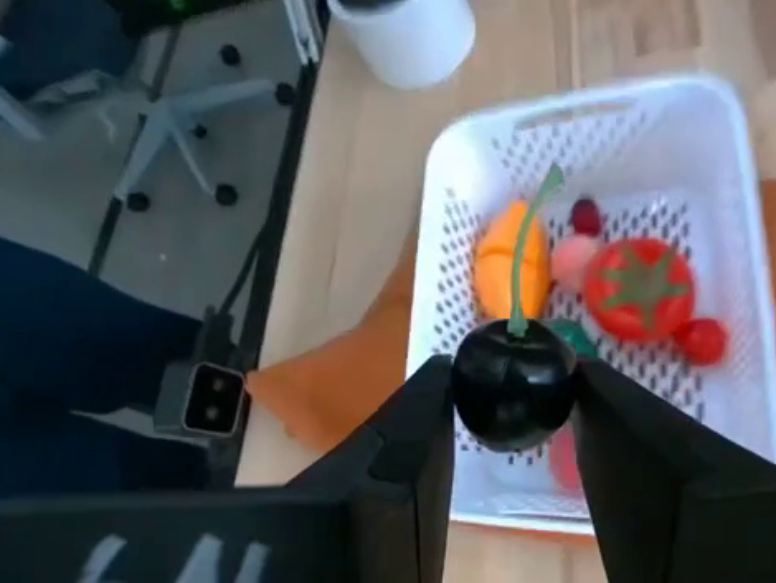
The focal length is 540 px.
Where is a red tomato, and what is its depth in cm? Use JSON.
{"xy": [639, 286], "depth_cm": 25.7}
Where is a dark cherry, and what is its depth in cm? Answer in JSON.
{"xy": [514, 379], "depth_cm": 9.4}
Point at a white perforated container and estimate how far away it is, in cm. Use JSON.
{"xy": [646, 139], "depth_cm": 27.8}
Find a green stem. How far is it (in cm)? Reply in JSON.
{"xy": [517, 319], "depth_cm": 10.5}
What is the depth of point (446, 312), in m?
0.28
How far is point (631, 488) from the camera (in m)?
0.07
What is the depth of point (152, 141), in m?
1.78
